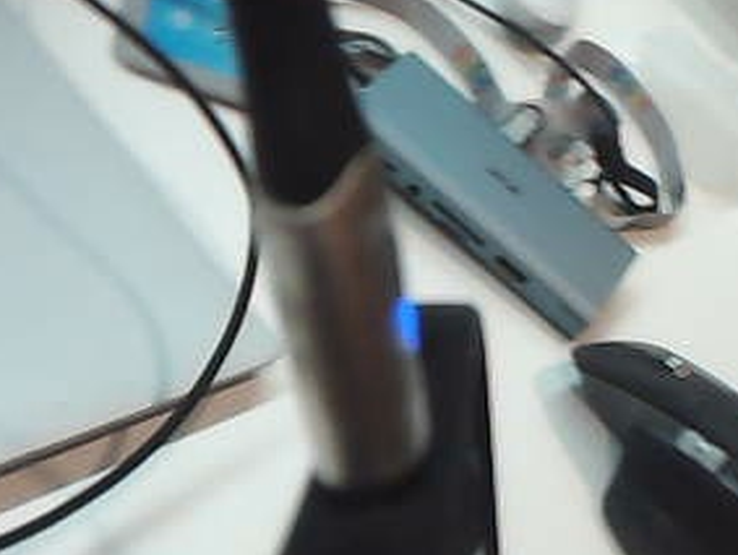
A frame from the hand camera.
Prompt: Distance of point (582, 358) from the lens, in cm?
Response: 41.9 cm

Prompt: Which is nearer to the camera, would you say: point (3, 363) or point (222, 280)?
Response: point (3, 363)

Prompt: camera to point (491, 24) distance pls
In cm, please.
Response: 57.2 cm

